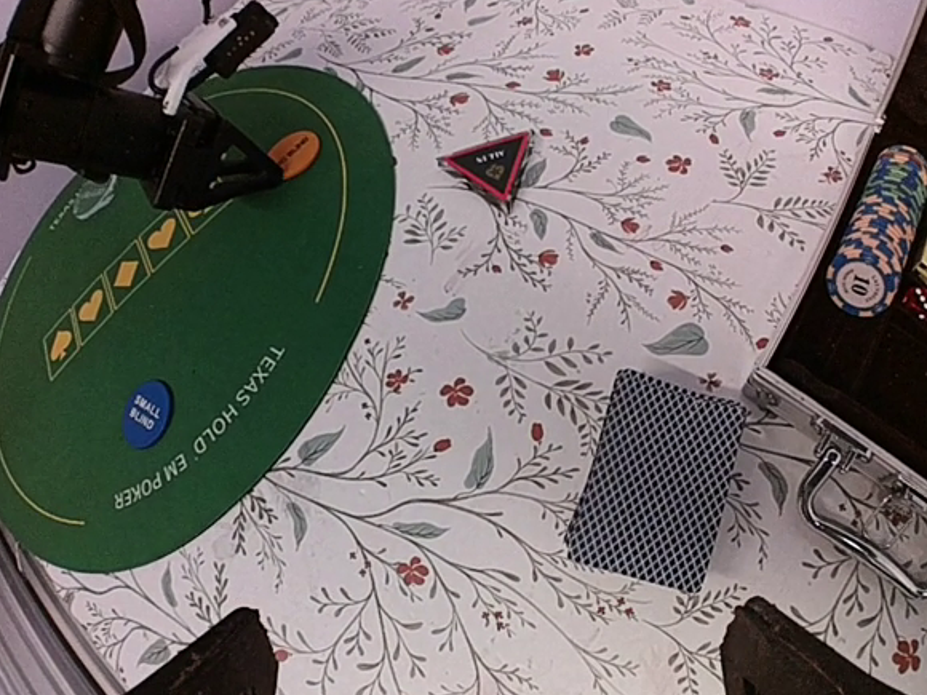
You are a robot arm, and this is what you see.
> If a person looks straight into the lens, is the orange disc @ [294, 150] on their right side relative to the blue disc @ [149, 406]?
no
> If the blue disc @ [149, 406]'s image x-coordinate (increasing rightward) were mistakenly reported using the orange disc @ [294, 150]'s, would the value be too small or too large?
too large
